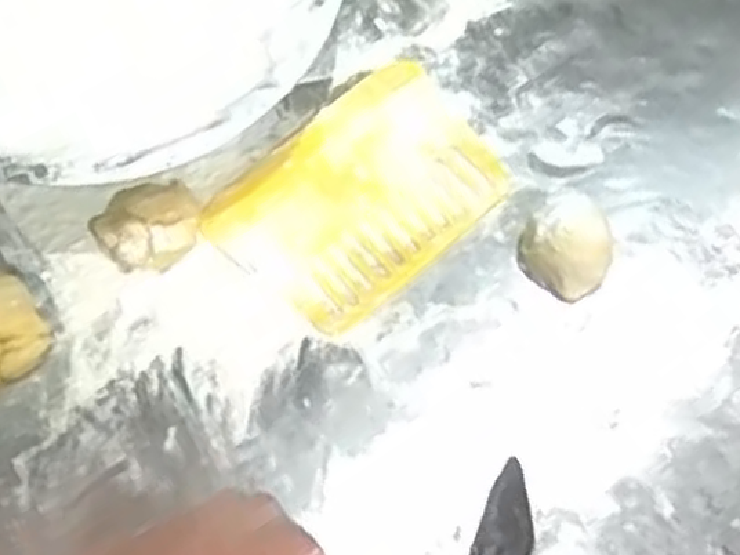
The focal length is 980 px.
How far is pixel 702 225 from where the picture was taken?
1.894 feet

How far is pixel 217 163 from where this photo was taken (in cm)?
59.5

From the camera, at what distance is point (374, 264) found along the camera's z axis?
1.857ft

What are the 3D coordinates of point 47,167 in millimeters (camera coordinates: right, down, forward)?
(-166, -57, 502)

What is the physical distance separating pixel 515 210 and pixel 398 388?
5.00 inches

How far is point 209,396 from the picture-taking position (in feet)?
1.77

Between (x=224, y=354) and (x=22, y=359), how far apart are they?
0.11 m

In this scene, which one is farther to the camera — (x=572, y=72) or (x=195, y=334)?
(x=572, y=72)

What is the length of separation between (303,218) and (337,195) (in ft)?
0.08

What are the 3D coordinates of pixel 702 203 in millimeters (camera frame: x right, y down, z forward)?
(193, -43, 581)

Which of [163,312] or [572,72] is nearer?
[163,312]

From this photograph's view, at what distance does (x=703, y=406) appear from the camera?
543mm

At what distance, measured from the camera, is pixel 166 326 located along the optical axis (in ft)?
1.82

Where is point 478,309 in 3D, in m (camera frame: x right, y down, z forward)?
(0.061, 0.018, 0.559)

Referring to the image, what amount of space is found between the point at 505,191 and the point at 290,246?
0.429 feet

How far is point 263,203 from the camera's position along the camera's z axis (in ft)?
1.89

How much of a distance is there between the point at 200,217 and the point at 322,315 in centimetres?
9.4

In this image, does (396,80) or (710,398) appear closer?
(710,398)

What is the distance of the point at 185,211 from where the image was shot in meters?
0.55

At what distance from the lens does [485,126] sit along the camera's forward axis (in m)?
0.60

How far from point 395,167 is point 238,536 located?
24.3 cm
